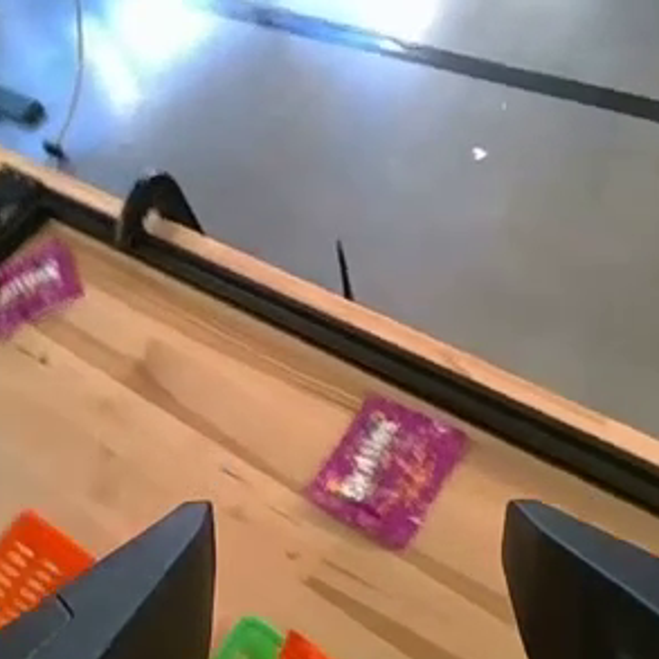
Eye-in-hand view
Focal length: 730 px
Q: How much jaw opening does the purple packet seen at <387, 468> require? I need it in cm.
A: 6.9cm.
